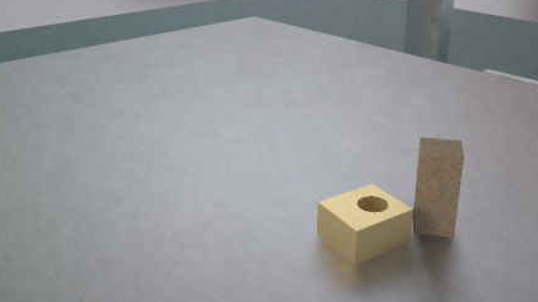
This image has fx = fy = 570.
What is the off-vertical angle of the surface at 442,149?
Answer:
88 degrees
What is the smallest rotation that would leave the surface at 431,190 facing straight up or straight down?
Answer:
90 degrees
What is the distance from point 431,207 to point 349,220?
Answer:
7.6 cm
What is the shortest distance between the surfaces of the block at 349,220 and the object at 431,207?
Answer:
1.0 cm
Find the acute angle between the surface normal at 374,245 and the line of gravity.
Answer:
90 degrees
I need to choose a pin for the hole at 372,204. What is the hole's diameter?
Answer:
2.7 cm
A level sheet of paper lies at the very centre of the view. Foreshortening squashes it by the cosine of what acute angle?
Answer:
65 degrees
